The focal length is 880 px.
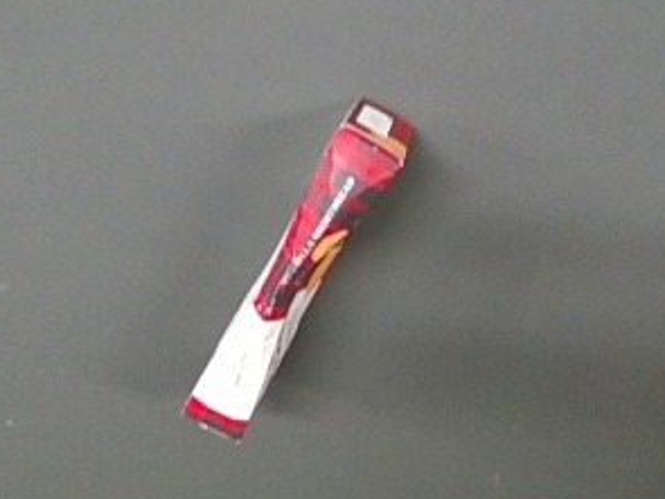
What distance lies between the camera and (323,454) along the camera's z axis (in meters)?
0.661

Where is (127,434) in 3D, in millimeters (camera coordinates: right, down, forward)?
(-157, 141, 672)

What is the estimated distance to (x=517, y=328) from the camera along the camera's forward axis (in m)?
0.614

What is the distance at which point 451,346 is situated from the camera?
2.044ft

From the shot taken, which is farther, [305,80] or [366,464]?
[366,464]

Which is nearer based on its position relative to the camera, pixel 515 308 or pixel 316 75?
pixel 316 75

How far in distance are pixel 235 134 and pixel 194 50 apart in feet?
0.199

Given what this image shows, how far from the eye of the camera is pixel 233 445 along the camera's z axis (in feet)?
2.187

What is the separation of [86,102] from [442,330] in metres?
0.292

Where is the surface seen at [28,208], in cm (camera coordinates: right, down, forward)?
(-21.5, -2.9, 61.9)

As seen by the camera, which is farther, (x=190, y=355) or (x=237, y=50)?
(x=190, y=355)

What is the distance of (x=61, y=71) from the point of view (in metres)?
0.585

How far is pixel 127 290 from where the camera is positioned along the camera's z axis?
63.2 centimetres

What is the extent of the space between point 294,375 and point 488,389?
0.141 metres

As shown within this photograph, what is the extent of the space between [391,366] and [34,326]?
26.5 cm

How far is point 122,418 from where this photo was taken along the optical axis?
66.8 cm

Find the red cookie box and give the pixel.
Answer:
(298, 269)

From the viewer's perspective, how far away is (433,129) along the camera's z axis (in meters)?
0.574
